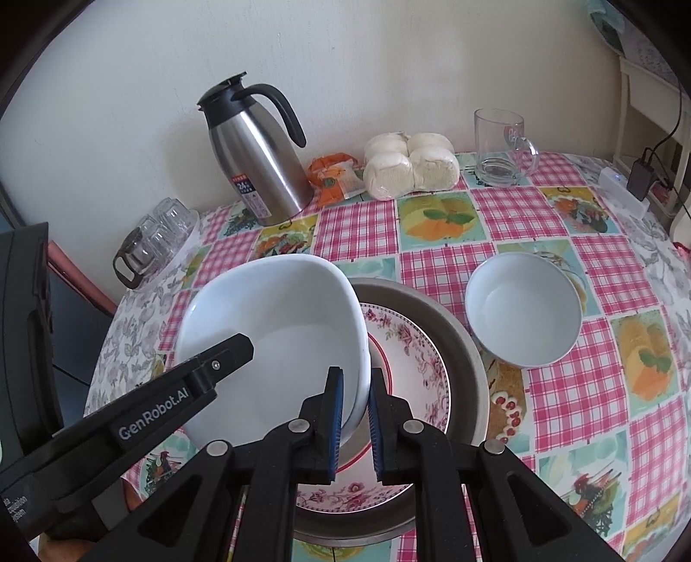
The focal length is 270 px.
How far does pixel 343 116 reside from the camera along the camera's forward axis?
42.6cm

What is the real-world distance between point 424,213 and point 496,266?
161 millimetres

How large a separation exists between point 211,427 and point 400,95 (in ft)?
1.824

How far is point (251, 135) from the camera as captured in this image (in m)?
0.328

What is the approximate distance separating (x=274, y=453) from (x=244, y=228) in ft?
1.651

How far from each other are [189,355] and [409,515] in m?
0.171

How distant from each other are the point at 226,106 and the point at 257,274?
1.102 feet

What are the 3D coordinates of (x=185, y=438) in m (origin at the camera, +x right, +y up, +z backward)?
(-0.221, -0.179, -0.271)

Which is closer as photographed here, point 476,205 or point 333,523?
point 333,523

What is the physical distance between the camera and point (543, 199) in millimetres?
307

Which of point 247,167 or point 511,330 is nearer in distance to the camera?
point 511,330

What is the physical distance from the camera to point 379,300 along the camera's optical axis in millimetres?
241

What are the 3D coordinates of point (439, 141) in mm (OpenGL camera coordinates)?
(139, 255, -341)

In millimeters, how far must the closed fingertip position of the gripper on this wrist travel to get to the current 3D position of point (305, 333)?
58

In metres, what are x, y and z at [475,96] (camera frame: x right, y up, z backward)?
(0.241, 0.400, -0.348)

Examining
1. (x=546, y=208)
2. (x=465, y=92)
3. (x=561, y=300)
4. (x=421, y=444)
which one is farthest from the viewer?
(x=465, y=92)

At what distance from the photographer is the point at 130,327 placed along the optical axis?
17.94 inches

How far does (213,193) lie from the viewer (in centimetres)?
58.2

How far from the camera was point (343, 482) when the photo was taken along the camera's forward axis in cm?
17.2

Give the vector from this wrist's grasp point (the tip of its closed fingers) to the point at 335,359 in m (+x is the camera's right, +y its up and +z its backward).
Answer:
(-0.010, 0.004, -0.028)

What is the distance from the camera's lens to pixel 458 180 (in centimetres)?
38.1

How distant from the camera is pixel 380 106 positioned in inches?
15.82

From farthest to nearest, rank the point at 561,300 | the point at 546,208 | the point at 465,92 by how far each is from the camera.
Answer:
the point at 465,92 > the point at 546,208 > the point at 561,300

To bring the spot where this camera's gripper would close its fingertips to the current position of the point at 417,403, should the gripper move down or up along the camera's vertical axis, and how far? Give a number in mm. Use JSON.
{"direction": "down", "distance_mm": 42}

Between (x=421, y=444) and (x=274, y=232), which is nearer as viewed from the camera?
(x=421, y=444)

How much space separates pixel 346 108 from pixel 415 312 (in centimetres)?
43.4

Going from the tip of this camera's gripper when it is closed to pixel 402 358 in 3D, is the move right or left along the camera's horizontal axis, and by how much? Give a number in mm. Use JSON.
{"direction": "right", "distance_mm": 44}
